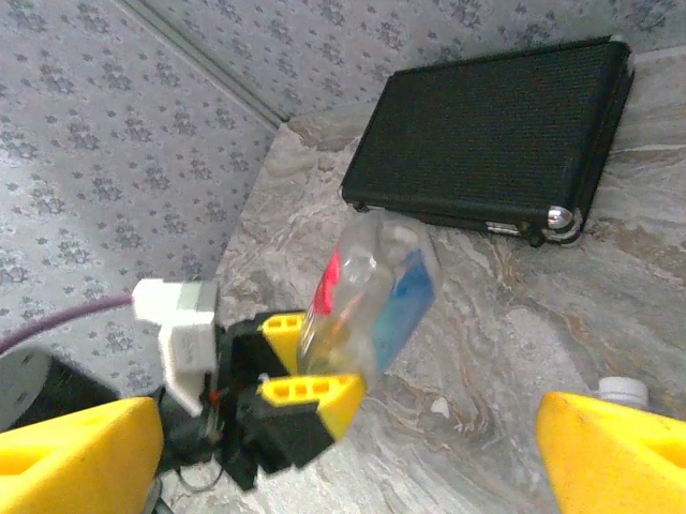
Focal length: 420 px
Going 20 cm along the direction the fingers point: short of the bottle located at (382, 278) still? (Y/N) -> N
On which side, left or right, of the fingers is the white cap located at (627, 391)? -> right
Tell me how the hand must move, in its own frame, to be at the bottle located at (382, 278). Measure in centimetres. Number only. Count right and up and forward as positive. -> (+1.8, -2.7, +11.4)
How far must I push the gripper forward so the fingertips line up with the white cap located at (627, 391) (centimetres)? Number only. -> 17.0
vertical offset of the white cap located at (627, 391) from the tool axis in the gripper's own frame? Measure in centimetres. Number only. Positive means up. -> -15.3
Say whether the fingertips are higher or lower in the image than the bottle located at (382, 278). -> lower
